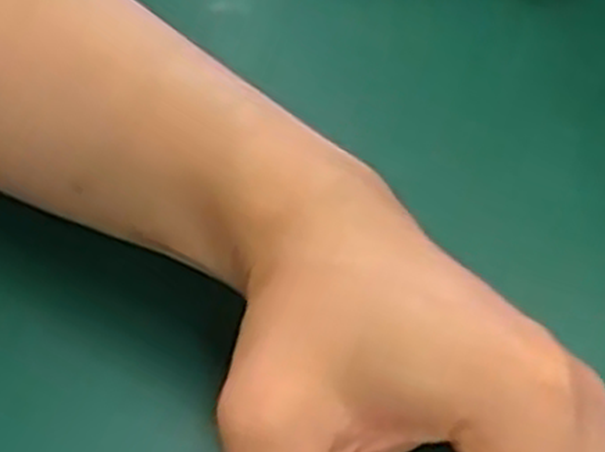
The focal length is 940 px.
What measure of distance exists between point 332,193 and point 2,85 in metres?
0.110

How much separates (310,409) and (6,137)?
0.142m

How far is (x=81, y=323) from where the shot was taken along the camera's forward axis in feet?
1.074

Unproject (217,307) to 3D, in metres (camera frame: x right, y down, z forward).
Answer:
(-0.028, 0.027, 0.315)

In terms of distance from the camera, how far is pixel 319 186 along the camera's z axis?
0.840 ft

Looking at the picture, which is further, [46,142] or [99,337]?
[99,337]

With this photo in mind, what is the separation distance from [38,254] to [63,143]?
0.208 ft

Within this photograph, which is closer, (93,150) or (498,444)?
(498,444)

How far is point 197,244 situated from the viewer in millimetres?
276

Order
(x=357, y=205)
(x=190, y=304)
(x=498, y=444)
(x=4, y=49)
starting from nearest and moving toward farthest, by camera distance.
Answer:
(x=498, y=444)
(x=357, y=205)
(x=4, y=49)
(x=190, y=304)

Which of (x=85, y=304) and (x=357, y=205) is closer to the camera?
(x=357, y=205)

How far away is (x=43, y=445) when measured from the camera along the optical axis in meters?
0.322

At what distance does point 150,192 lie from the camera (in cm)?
27.7

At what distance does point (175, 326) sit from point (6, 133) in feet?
0.271

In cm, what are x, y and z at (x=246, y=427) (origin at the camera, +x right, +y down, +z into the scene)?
(-1.3, 4.6, 21.7)

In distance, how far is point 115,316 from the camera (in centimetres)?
32.4

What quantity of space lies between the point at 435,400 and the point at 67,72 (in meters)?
0.145

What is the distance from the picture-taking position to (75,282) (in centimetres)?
33.0

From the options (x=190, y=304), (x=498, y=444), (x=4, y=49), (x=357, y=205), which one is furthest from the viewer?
(x=190, y=304)

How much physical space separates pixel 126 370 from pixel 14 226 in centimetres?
6.7

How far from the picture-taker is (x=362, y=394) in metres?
0.217

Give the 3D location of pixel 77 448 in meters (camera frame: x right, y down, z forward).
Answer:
(-0.075, 0.074, 0.319)

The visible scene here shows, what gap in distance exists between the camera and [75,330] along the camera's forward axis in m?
0.328
